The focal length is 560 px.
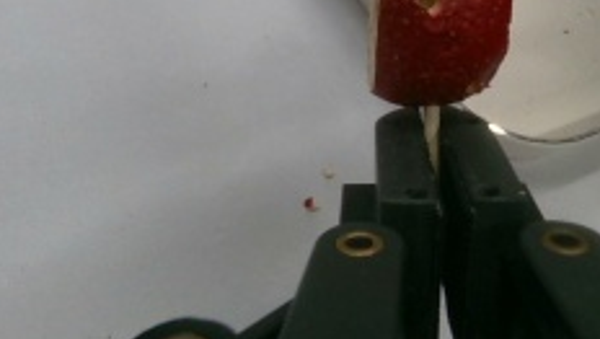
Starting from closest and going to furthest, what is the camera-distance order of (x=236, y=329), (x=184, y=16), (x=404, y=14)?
(x=404, y=14) < (x=236, y=329) < (x=184, y=16)

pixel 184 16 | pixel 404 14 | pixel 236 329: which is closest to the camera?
pixel 404 14

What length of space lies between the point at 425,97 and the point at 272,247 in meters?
0.070

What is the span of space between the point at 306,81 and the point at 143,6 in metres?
0.058

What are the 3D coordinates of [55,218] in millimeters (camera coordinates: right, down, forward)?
(-57, 11, 142)

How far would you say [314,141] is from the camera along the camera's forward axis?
16.0cm

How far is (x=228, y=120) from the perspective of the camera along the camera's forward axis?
0.161 meters

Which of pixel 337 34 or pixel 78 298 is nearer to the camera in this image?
pixel 78 298

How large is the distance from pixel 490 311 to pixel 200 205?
8.9 centimetres

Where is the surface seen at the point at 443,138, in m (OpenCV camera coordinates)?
(0.023, -0.005, 0.086)

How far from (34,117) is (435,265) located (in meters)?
0.122

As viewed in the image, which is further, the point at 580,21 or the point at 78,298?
the point at 580,21

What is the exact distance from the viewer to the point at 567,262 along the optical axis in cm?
6.2

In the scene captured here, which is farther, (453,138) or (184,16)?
(184,16)

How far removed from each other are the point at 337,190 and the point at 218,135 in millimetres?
36

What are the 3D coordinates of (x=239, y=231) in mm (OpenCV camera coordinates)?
(-14, 15, 144)

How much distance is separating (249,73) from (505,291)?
0.383ft

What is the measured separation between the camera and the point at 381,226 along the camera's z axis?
7.4 cm

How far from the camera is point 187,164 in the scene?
15.3cm

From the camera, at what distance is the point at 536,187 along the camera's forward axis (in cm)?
15.8

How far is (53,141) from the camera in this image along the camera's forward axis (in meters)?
0.153

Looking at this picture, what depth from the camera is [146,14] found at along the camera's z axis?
0.180m

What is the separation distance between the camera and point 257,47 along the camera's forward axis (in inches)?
6.96
